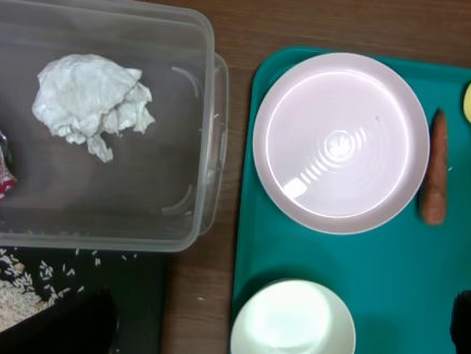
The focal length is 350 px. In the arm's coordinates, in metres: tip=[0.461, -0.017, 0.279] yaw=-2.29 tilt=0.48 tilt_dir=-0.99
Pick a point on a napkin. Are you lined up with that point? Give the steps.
Napkin: pixel (91, 100)
Spot straight below the gripper: (247, 211)
Offset right in the picture ≈ -0.140 m
Offset up in the picture ≈ 0.102 m
Picture right, in the arm's axes = (cos(yaw), sin(yaw)) = (cos(-2.29), sin(-2.29)) = (-0.659, -0.752)
Picture up, in the arm's axes = (-sin(yaw), cos(yaw)) = (0.752, -0.659)
Move = offset right * picture right + offset up * picture up = -0.140 * (-0.659, -0.752) + 0.102 * (0.752, -0.659) = (0.169, 0.038) m
Goal = tip + move = (0.461, -0.017) + (0.169, 0.038) = (0.630, 0.021) m
Length of the move = sqrt(0.169^2 + 0.038^2) = 0.173 m
Lined up (within 0.02 m)? 0.173 >= 0.02, so no
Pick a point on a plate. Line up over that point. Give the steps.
Plate: pixel (341, 142)
Spot straight below the gripper: (247, 211)
Offset right in the picture ≈ 0.100 m
Offset up in the picture ≈ 0.073 m
Picture right, in the arm's axes = (cos(yaw), sin(yaw)) = (cos(-2.29), sin(-2.29)) = (-0.659, -0.752)
Picture up, in the arm's axes = (-sin(yaw), cos(yaw)) = (0.752, -0.659)
Move = offset right * picture right + offset up * picture up = 0.100 * (-0.659, -0.752) + 0.073 * (0.752, -0.659) = (-0.011, -0.123) m
Goal = tip + move = (0.461, -0.017) + (-0.011, -0.123) = (0.450, -0.140) m
Length of the move = sqrt((-0.011)^2 + (-0.123)^2) = 0.123 m
Already lined up (within 0.02 m)? 0.123 >= 0.02, so no
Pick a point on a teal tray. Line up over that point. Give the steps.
Teal tray: pixel (414, 287)
Spot straight below the gripper: (247, 211)
Offset right in the picture ≈ 0.186 m
Offset up in the picture ≈ -0.087 m
Picture right, in the arm's axes = (cos(yaw), sin(yaw)) = (cos(-2.29), sin(-2.29)) = (-0.659, -0.752)
Picture up, in the arm's axes = (-sin(yaw), cos(yaw)) = (0.752, -0.659)
Move = offset right * picture right + offset up * picture up = 0.186 * (-0.659, -0.752) + (-0.087) * (0.752, -0.659) = (-0.188, -0.083) m
Goal = tip + move = (0.461, -0.017) + (-0.188, -0.083) = (0.273, -0.100) m
Length of the move = sqrt((-0.188)^2 + (-0.083)^2) = 0.206 m
Already lined up (within 0.02 m)? 0.206 >= 0.02, so no
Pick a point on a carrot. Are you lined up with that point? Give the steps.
Carrot: pixel (435, 168)
Spot straight below the gripper: (247, 211)
Offset right in the picture ≈ 0.199 m
Offset up in the picture ≈ 0.046 m
Picture right, in the arm's axes = (cos(yaw), sin(yaw)) = (cos(-2.29), sin(-2.29)) = (-0.659, -0.752)
Picture up, in the arm's axes = (-sin(yaw), cos(yaw)) = (0.752, -0.659)
Move = offset right * picture right + offset up * picture up = 0.199 * (-0.659, -0.752) + 0.046 * (0.752, -0.659) = (-0.097, -0.180) m
Goal = tip + move = (0.461, -0.017) + (-0.097, -0.180) = (0.364, -0.197) m
Length of the move = sqrt((-0.097)^2 + (-0.180)^2) = 0.204 m
Lined up (within 0.02 m)? 0.204 >= 0.02, so no
